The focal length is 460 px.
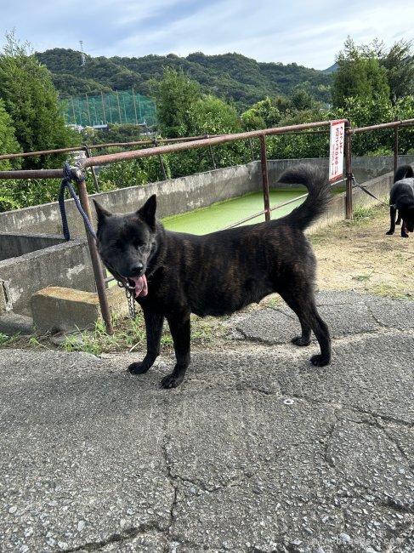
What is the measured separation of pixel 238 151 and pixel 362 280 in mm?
8448

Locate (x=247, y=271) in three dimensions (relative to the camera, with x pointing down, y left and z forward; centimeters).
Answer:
(-3, -23, 261)

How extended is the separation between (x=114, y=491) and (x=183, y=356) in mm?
892

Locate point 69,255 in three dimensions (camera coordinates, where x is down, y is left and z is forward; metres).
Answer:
(-0.18, 1.20, 4.04)

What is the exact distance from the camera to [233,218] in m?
8.79

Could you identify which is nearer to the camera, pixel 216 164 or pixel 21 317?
pixel 21 317

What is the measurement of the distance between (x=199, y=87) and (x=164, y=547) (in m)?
15.2

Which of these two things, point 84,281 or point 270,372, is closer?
point 270,372

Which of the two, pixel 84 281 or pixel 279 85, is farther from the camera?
pixel 279 85

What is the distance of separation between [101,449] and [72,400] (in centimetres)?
49

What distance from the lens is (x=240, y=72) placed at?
69.2m

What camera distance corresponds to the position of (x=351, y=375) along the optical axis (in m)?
2.52

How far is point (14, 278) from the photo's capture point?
3.77 meters

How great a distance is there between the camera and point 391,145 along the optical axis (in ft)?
35.4

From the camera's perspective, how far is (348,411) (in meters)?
2.20

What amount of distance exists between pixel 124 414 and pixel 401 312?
2.14 meters

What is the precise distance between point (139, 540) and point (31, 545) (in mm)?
373

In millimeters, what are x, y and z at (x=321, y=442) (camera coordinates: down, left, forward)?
(710, -490, 1982)

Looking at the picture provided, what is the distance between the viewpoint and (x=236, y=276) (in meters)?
2.60

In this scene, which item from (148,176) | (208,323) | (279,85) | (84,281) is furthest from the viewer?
(279,85)

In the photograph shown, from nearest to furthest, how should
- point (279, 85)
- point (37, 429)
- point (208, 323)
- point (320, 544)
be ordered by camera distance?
point (320, 544)
point (37, 429)
point (208, 323)
point (279, 85)

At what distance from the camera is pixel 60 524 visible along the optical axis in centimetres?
167

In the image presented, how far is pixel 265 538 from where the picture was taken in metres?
1.56
